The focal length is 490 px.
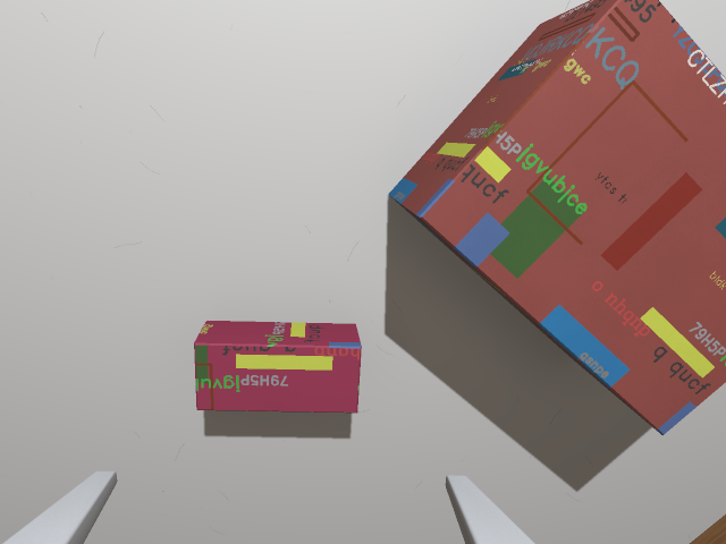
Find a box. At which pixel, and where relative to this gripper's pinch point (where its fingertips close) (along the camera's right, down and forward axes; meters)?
(277, 366), offset (-0.017, -0.017, 0.091)

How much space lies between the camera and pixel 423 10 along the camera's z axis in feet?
0.77

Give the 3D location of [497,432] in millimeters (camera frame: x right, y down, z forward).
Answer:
(79, 96, 303)

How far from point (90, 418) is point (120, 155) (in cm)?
15.3

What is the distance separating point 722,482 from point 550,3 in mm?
303

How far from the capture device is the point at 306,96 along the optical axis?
0.24 meters

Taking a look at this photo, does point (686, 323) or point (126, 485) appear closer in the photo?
point (686, 323)

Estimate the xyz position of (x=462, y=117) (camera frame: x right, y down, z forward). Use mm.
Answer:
(46, -74, 240)

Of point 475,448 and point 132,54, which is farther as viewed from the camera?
point 475,448

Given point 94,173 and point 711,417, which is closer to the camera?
point 94,173

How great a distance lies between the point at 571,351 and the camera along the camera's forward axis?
208 mm

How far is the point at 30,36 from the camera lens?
0.713ft

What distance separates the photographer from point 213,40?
227 mm

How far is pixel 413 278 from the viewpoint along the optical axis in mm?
271

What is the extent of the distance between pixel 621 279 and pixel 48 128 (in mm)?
266

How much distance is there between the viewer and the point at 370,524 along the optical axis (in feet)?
1.02

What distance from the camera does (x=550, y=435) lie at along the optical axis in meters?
0.31

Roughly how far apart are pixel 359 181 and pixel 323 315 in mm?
75
